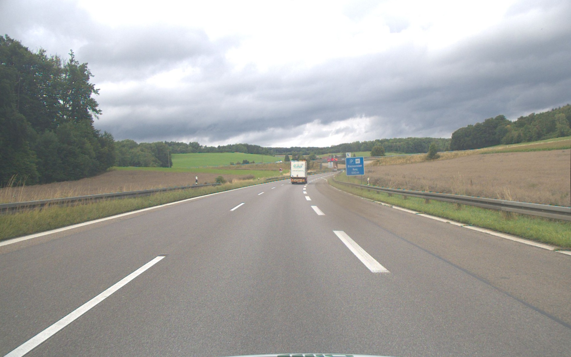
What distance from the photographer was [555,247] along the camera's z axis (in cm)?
1049

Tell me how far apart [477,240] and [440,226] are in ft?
9.69

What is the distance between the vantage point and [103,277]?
7.22 m

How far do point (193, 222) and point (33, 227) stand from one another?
4.88 m

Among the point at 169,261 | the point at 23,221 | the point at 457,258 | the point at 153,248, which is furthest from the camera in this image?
the point at 23,221

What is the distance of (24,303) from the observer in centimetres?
571

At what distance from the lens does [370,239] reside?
11.9m

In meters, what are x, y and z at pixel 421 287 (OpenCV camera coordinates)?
(1.85, 1.50, 6.76)

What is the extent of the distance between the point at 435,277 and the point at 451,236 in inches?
210

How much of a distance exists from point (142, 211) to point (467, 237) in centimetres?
1374

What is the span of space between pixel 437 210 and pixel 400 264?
11134 millimetres

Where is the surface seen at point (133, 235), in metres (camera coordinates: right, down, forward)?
(-3.99, 1.44, 12.20)

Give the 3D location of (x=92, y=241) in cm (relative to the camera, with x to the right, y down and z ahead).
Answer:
(-458, 144, 1111)

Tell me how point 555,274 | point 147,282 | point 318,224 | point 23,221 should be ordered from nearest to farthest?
point 147,282
point 555,274
point 23,221
point 318,224

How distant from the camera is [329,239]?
468 inches

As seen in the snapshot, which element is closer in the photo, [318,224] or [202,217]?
[318,224]

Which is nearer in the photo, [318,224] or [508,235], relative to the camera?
[508,235]

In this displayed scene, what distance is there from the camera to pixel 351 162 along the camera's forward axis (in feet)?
217

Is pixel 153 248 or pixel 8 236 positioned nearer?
pixel 153 248

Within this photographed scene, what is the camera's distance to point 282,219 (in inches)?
680

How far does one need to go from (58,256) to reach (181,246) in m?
2.42

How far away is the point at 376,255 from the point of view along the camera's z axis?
9.39 metres

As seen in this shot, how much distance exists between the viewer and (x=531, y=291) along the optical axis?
21.5 feet
